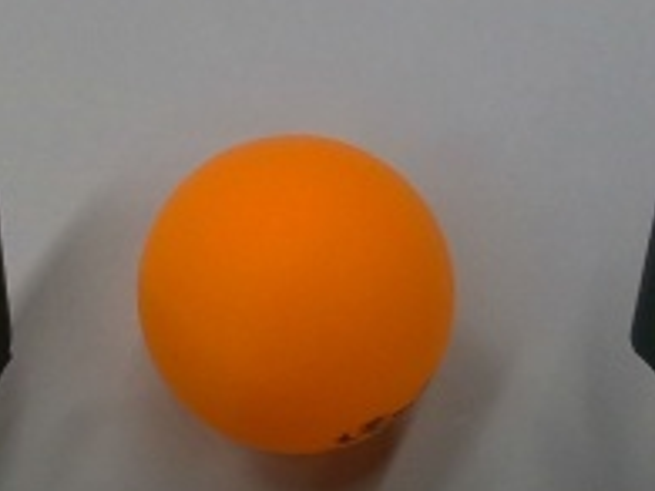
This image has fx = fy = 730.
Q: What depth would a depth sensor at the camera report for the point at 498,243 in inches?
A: The camera is 5.0 inches from the point at 498,243.
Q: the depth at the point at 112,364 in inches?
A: The camera is 4.2 inches from the point at 112,364.
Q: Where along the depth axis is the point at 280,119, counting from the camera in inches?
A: Close to 5.0 inches.
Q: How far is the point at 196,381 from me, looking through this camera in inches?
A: That's 3.4 inches.
